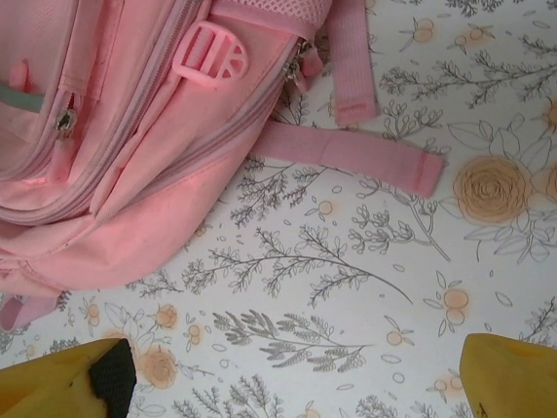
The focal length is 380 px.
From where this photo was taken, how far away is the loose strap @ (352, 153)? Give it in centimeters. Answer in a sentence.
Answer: The camera is separated from the loose strap @ (352, 153) by 24.1 cm.
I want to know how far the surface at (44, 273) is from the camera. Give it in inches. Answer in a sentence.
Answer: From the lens, the surface at (44, 273) is about 10.5 in away.
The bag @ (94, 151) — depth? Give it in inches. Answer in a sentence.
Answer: Relative to the camera, the bag @ (94, 151) sits at a depth of 8.6 in.
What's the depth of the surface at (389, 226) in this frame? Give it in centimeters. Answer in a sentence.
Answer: Along the camera's viewing axis, the surface at (389, 226) is 23.0 cm out.
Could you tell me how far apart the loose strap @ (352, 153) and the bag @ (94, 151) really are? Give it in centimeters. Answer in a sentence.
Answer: The bag @ (94, 151) lies at a distance from the loose strap @ (352, 153) of about 15.3 cm.
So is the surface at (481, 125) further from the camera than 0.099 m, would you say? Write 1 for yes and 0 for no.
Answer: 1
